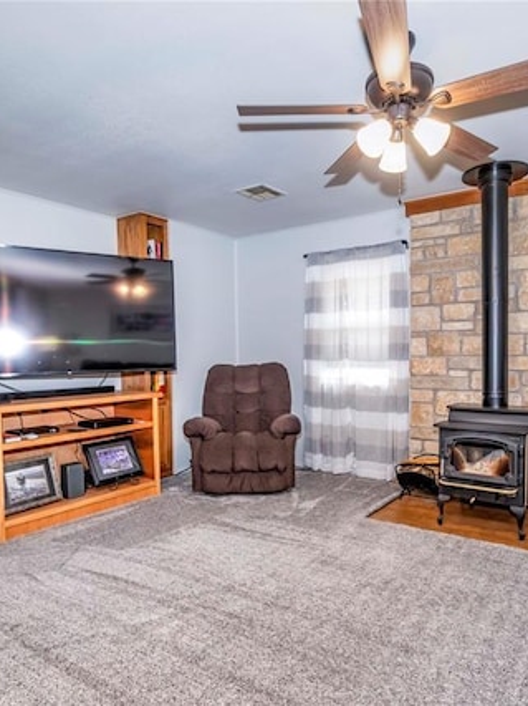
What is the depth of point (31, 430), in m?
3.509
